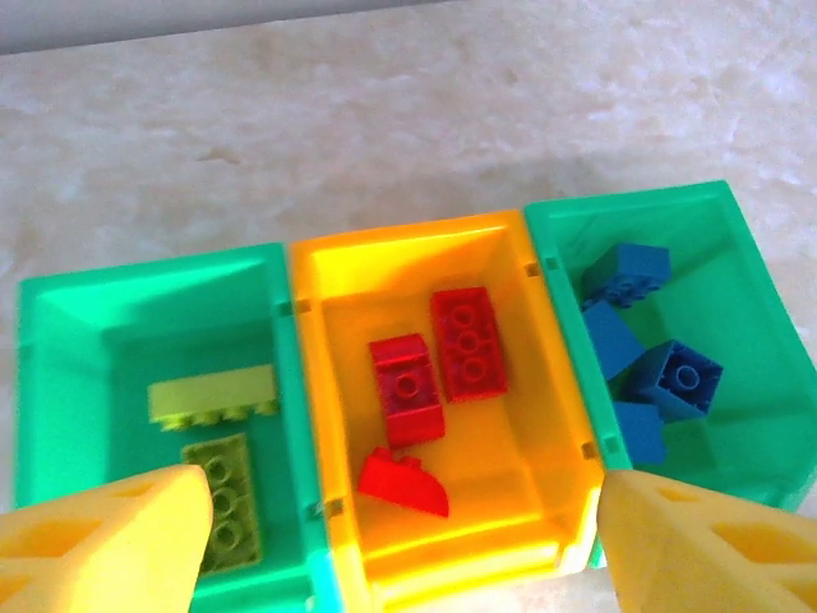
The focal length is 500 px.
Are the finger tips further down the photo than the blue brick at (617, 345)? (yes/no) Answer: Yes.
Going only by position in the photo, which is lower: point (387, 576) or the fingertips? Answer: Point (387, 576).
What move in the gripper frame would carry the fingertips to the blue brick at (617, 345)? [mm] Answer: 121 millimetres right, 71 millimetres down and 179 millimetres forward.
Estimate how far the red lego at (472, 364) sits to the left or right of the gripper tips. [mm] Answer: 40 millimetres right.
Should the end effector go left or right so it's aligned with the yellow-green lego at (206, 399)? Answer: Left.
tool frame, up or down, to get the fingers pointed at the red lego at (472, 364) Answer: Down.
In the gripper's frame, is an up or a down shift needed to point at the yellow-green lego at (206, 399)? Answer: Down.
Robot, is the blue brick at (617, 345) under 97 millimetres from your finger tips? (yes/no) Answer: No.
